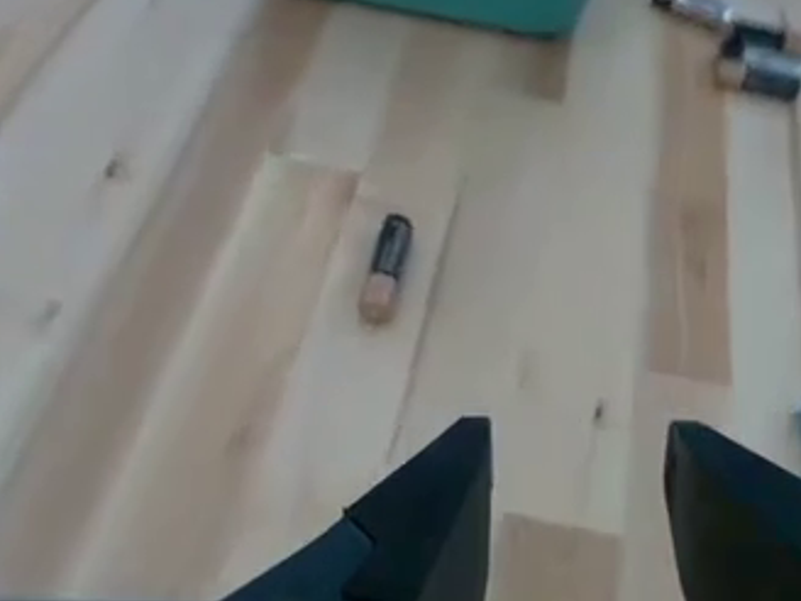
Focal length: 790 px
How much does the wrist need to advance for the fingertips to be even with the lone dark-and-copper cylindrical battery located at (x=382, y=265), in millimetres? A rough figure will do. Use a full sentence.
To be level with the lone dark-and-copper cylindrical battery located at (x=382, y=265), the gripper must still advance 220 mm.
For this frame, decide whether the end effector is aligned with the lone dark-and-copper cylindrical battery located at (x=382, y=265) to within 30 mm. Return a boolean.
false
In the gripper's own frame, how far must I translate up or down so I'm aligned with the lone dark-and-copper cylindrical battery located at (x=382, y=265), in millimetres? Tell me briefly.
Move the gripper 33 mm down.
